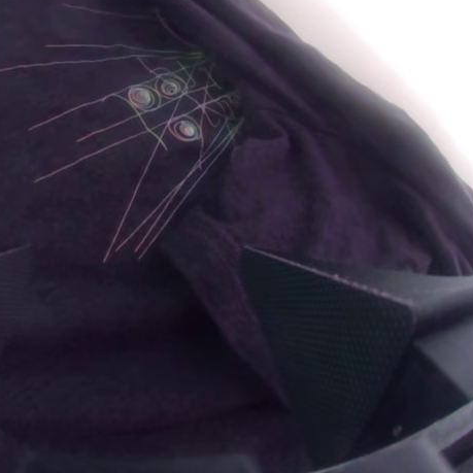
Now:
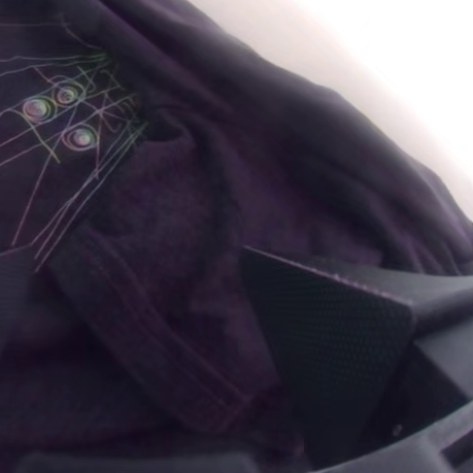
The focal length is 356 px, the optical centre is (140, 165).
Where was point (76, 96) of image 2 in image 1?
[180, 89]
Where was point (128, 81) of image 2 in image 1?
[226, 81]
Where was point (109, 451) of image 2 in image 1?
[204, 430]
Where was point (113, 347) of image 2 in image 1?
[223, 327]
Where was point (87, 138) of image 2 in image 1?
[191, 130]
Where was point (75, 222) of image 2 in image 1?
[182, 208]
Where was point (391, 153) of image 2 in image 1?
[443, 169]
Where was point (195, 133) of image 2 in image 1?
[290, 135]
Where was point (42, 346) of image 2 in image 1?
[150, 327]
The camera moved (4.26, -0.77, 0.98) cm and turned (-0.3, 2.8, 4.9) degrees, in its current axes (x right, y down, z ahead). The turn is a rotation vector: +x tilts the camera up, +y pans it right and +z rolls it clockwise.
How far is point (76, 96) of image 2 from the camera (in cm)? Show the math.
Same point in image 1: (180, 89)
Lens distortion: small
Corrected for the turn = (180, 89) rotated by (0.3, -2.8, -4.9) degrees = (156, 85)
Shift in x = 156 - 76 = 80 px
Pixels from centre = 156 - 140 = 16 px
Depth = (focal length · move right - pixels from centre · move ahead) / shift = (356 · 4.26 - 16 · 0.98) / 80 = (1516.56 - 15.68) / 80 = 1500.88 / 80 = 18.8 cm
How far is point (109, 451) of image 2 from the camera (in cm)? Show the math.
Same point in image 1: (204, 430)
Lens distortion: too large to triangulate
Estimated depth ≈ 10.7 cm
